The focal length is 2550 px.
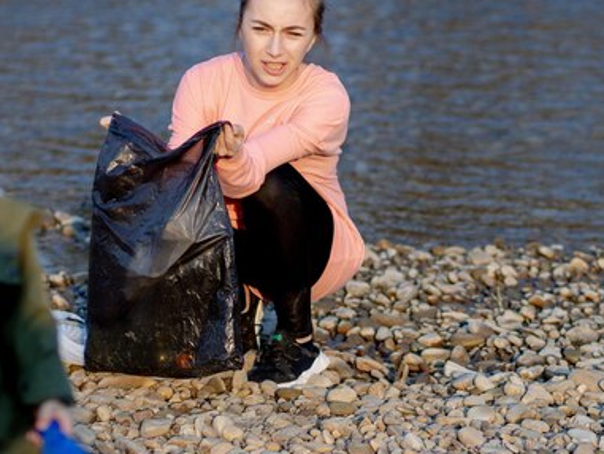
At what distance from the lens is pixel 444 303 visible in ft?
46.3

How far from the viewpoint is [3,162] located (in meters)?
19.4

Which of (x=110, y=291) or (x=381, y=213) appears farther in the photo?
(x=381, y=213)

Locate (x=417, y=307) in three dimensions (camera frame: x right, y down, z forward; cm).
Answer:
(63, 43, 1385)

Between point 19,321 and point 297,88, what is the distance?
5.05m

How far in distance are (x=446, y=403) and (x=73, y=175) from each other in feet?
28.0

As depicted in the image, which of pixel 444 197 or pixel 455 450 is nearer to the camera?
pixel 455 450

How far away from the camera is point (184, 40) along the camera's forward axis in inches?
1091

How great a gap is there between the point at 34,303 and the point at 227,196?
459 cm

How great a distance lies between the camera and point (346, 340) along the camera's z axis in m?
12.9

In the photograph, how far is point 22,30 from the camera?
28.5m

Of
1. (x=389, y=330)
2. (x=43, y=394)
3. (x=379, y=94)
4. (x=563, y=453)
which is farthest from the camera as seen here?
(x=379, y=94)

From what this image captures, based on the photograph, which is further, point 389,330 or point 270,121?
point 389,330

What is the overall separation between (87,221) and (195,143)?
664cm

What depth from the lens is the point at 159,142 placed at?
33.9ft

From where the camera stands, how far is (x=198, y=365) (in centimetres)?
1034

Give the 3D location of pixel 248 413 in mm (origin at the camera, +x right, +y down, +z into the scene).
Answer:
(-223, 770, 10546)

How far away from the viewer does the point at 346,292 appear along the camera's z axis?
14.2 metres

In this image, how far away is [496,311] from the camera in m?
13.8

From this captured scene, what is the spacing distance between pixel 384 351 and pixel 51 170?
7.04 m

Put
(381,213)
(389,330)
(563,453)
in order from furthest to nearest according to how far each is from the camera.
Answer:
1. (381,213)
2. (389,330)
3. (563,453)

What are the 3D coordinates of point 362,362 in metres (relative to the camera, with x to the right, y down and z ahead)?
(0.28, 0.63, 11.91)

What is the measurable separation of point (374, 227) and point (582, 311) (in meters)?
3.56
